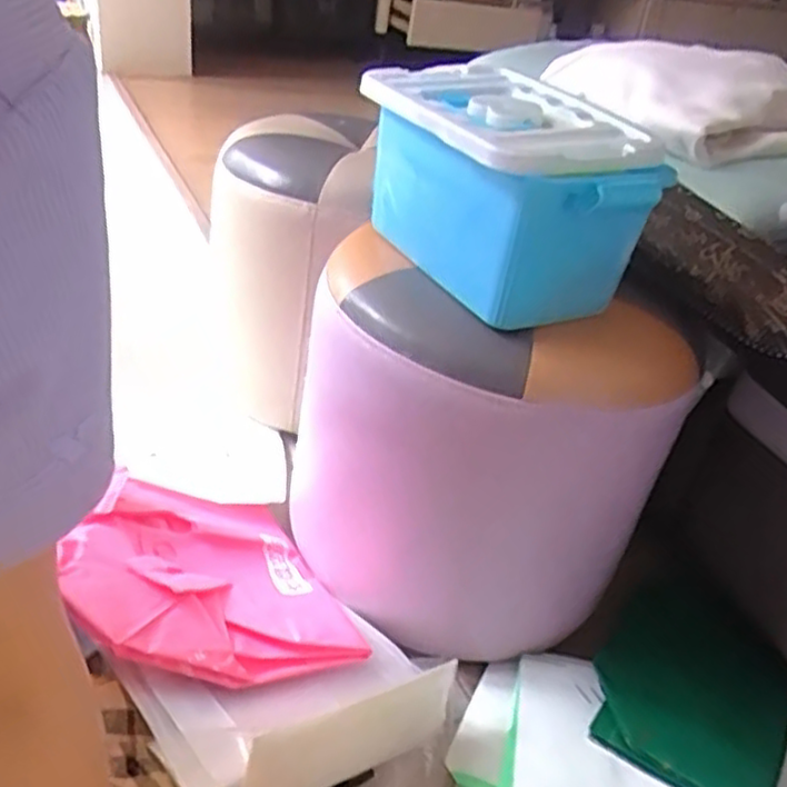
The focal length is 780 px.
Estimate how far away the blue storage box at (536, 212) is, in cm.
66.7
